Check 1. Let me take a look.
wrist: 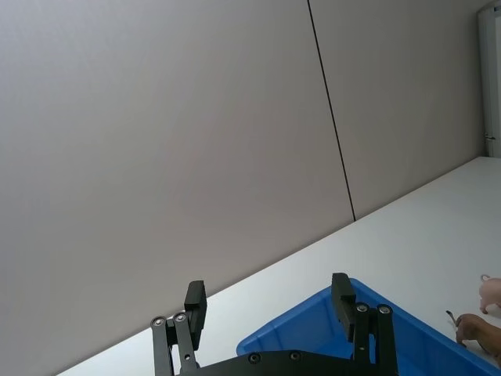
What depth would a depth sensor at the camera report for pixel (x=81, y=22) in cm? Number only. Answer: 44.2
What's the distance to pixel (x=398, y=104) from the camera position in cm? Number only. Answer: 68.9
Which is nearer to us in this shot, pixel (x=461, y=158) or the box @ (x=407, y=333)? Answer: box @ (x=407, y=333)
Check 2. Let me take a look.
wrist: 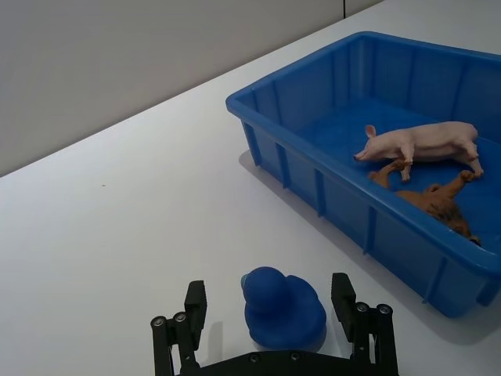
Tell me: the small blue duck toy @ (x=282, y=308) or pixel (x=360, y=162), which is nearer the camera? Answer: small blue duck toy @ (x=282, y=308)
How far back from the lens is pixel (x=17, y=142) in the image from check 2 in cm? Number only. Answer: 40.9
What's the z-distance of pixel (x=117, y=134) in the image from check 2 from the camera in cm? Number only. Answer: 42.9
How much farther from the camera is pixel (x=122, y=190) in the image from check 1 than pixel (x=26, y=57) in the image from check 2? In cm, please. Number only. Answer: 13.0
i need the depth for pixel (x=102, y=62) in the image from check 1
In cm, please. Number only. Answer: 46.0
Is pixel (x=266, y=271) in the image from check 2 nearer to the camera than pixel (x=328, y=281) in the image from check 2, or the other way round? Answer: pixel (x=266, y=271) in the image from check 2
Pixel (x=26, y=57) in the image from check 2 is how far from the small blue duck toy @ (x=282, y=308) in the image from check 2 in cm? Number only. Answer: 41.9
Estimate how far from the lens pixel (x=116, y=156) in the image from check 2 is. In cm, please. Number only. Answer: 38.8
